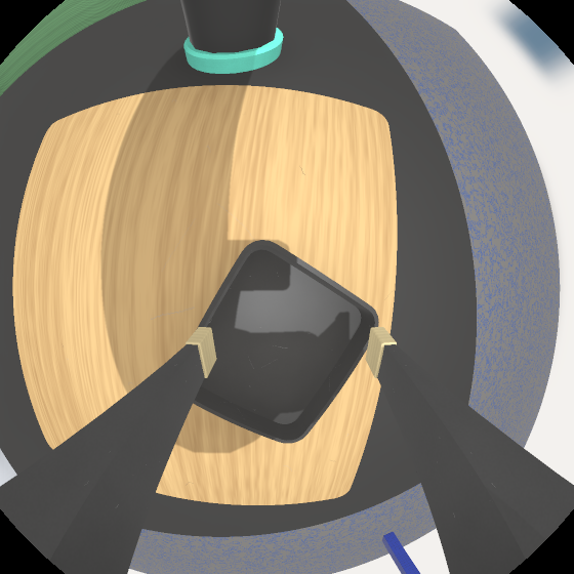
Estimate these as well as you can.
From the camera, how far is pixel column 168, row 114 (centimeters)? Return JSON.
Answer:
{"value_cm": 12.0}
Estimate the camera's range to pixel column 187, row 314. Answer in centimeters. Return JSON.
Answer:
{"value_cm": 13.0}
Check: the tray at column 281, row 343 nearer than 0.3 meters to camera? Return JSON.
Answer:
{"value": true}
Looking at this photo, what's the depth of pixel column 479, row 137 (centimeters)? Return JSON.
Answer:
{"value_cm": 124.0}
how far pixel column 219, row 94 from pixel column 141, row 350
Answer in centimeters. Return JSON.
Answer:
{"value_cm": 19.7}
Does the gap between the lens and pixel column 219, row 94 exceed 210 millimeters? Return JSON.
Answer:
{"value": false}
